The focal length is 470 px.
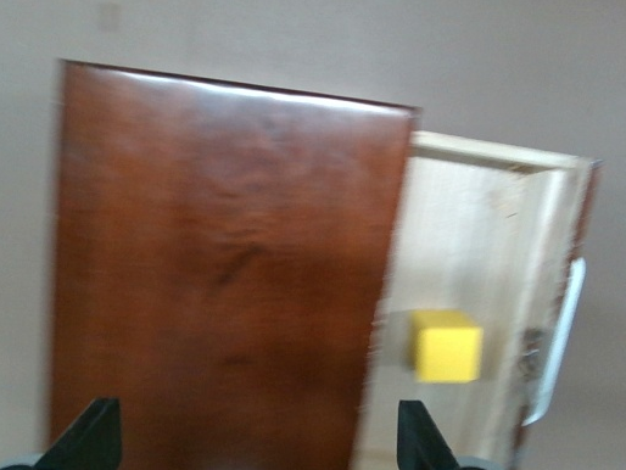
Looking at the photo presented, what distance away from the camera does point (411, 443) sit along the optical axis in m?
0.133

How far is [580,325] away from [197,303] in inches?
18.48

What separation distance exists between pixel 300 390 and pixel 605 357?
0.426 m

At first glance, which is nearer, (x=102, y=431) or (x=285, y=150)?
(x=102, y=431)

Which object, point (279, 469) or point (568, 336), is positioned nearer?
point (279, 469)

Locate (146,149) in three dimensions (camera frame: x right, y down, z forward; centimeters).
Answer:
(-12.0, -6.2, 33.5)

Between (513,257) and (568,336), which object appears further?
(568,336)

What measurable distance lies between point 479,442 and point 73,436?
1.360ft

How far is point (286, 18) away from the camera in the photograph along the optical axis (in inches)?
20.30

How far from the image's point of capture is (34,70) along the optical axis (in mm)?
521

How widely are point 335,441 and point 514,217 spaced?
9.88 inches

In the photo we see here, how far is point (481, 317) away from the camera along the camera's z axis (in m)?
0.454

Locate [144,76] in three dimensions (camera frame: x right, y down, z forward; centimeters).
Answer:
(-12.0, -11.3, 32.7)

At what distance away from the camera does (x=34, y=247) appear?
1.827 feet

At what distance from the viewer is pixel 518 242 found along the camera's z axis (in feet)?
1.403

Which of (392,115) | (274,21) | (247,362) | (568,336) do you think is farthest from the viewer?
(568,336)

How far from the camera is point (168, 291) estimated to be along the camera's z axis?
0.353m

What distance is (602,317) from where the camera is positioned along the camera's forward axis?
57.8 centimetres

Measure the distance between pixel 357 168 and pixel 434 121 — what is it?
0.782 feet

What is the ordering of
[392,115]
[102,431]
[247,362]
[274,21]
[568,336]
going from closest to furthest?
[102,431] < [392,115] < [247,362] < [274,21] < [568,336]

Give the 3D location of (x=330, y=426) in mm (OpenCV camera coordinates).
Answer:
(14, 152, 374)

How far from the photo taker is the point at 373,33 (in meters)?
0.520

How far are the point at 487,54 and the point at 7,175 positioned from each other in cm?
57.0
